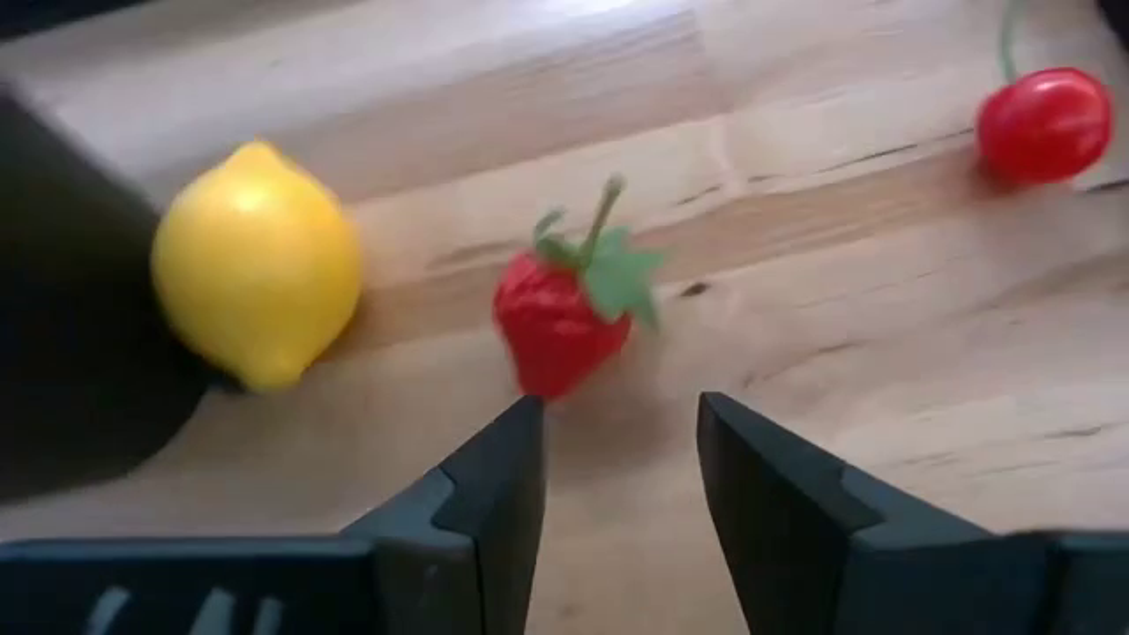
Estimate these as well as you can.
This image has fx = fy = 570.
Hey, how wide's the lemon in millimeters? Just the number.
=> 48
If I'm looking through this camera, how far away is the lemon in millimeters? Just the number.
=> 127
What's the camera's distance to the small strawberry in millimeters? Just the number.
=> 125
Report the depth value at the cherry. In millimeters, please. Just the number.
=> 128
